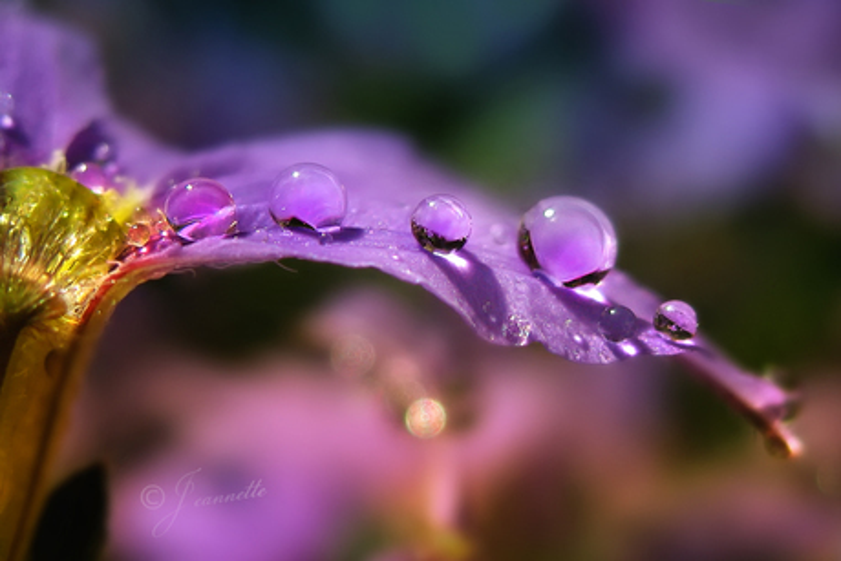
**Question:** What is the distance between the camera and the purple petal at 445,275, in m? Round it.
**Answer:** 0.04 m.

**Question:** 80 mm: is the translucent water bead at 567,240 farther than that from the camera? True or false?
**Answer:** False.

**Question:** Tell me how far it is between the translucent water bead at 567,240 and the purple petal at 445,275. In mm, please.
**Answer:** 4 mm.

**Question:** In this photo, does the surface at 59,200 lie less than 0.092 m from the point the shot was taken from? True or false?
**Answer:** True.

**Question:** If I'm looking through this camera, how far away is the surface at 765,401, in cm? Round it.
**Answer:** 4 cm.

